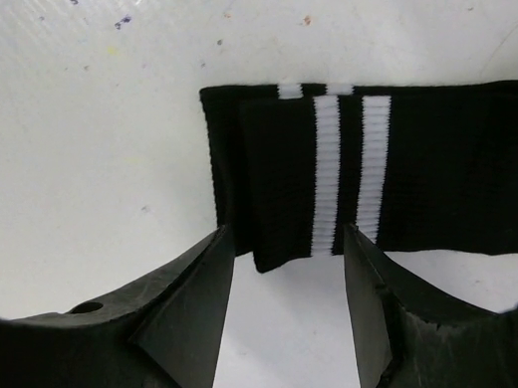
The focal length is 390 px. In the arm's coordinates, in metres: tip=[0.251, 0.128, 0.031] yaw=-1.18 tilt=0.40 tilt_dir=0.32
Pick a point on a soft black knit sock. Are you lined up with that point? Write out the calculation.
Soft black knit sock: at (495, 168)
Going straight down, the gripper lands at: (287, 219)
Gap right in the image ≈ 0.084 m
Gap up in the image ≈ 0.020 m
Image right, in the arm's axes = (cos(yaw), sin(yaw)) = (cos(-1.18), sin(-1.18)) = (0.381, -0.925)
Image up, in the arm's axes = (-sin(yaw), cos(yaw)) = (0.925, 0.381)
Move = gap right × image right + gap up × image up = 0.084 × (0.381, -0.925) + 0.020 × (0.925, 0.381) = (0.051, -0.070) m
Goal = tip + move = (0.251, 0.128) + (0.051, -0.070) = (0.302, 0.058) m
Distance to move = √(0.051² + (-0.070)²) = 0.087 m
Lined up (within 0.02 m)? 0.087 ≥ 0.02, so no
